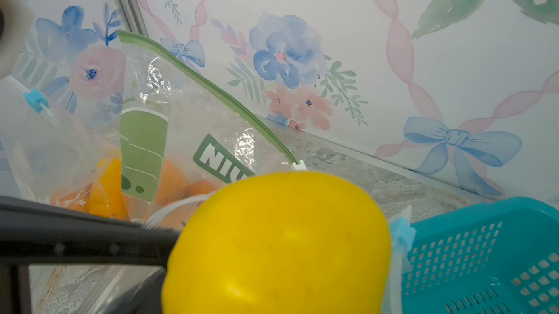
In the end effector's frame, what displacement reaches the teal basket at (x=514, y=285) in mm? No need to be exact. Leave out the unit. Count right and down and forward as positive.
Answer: 312, 232, 149
